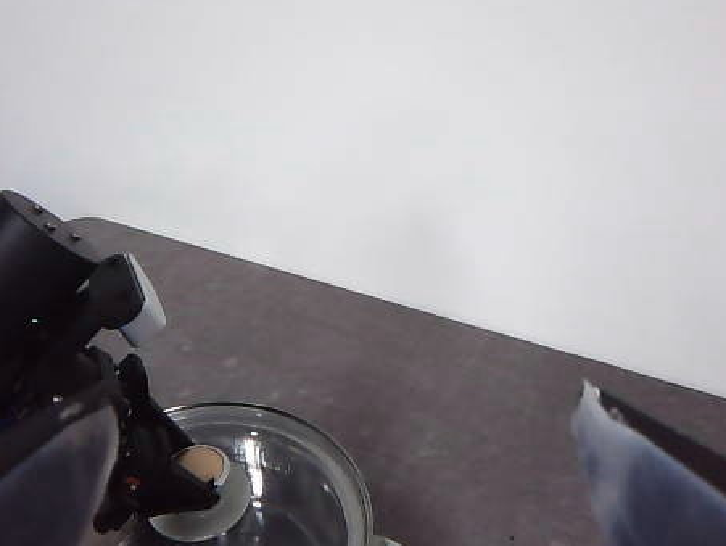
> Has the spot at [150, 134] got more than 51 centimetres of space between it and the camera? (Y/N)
Y
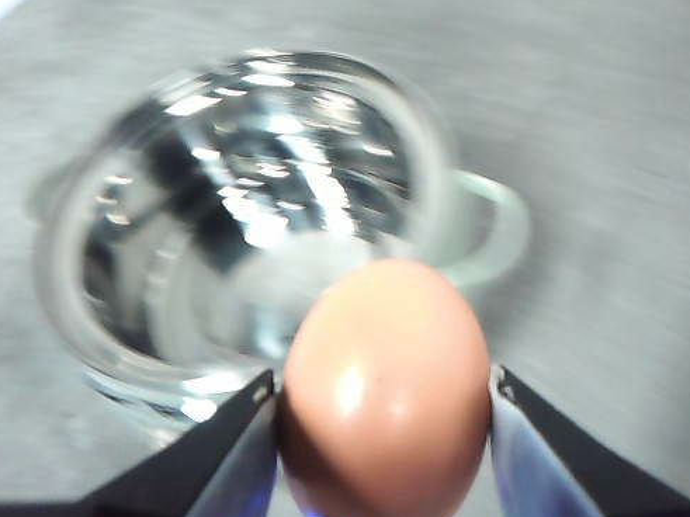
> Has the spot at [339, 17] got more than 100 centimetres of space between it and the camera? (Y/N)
N
